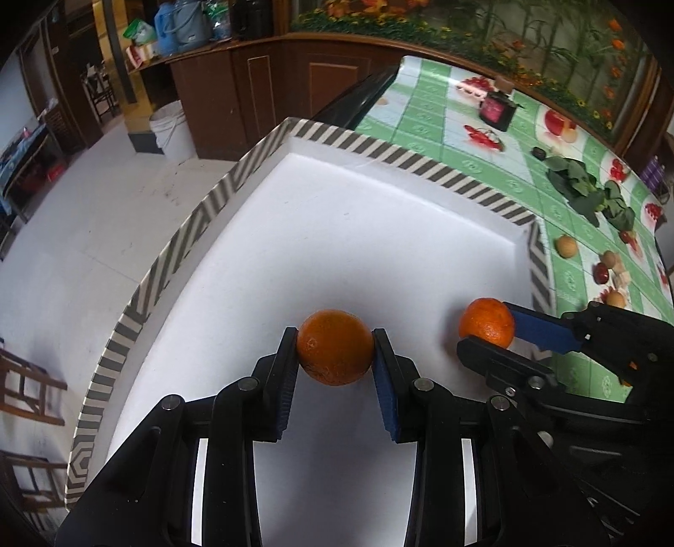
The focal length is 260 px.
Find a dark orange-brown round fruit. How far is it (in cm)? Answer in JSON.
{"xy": [335, 344], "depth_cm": 10.2}
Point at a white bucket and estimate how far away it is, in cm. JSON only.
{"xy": [169, 128], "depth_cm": 117.1}
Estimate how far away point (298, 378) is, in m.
0.129
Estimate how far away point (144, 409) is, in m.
0.106
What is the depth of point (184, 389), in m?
0.117
